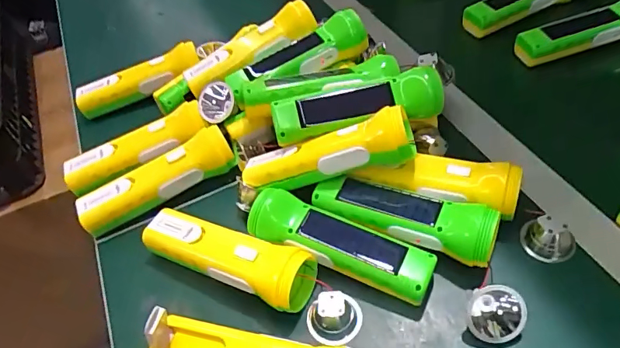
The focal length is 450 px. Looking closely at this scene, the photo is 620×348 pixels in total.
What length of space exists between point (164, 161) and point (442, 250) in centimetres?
29.0

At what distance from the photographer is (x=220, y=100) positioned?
0.507 metres

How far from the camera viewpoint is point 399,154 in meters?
0.397

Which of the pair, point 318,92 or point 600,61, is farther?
point 600,61

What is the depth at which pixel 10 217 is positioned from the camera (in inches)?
34.83

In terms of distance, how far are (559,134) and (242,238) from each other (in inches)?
25.07

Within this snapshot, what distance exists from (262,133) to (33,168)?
1.894 ft

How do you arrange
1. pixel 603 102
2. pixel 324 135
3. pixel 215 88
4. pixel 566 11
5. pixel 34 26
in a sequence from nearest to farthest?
pixel 324 135
pixel 215 88
pixel 566 11
pixel 603 102
pixel 34 26

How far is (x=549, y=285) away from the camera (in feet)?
1.253

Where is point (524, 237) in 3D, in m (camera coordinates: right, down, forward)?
(0.191, 0.056, 0.403)

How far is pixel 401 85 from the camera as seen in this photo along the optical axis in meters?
0.438

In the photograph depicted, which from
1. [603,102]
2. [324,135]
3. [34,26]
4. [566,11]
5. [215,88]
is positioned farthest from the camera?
[34,26]

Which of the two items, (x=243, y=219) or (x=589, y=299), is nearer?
(x=589, y=299)

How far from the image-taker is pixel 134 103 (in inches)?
23.49

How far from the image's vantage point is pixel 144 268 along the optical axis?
443mm

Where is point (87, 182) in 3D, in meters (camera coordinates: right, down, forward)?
(-0.241, 0.009, 0.490)

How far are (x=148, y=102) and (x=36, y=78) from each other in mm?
670

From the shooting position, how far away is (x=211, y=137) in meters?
0.477

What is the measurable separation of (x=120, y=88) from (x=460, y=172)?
1.456 ft

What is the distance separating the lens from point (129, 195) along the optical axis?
464 mm

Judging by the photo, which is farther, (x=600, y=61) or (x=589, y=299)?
(x=600, y=61)

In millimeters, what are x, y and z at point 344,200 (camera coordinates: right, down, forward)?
(32, 25, 420)

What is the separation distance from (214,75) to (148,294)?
0.248m
